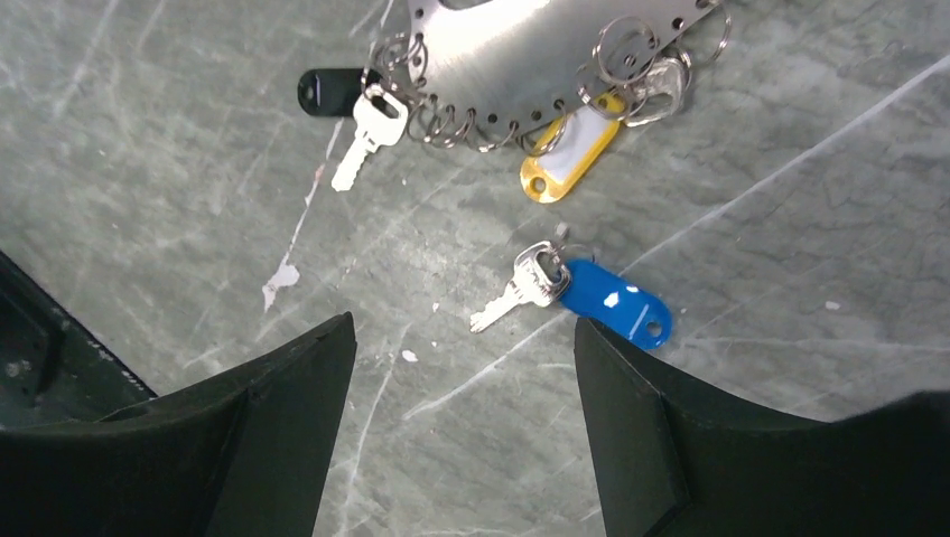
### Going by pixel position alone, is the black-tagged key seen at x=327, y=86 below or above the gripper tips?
Above.

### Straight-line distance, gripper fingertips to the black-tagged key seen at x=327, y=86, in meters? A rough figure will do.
Approximately 0.14 meters.

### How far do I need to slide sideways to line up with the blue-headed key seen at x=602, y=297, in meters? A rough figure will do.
0.05 meters to the right.

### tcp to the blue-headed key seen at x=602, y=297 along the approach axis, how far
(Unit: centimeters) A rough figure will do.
Approximately 3 centimeters.

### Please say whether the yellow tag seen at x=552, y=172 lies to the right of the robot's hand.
Yes.

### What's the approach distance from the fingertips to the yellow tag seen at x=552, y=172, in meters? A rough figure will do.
Approximately 0.07 meters.

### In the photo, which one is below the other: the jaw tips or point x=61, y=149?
The jaw tips.

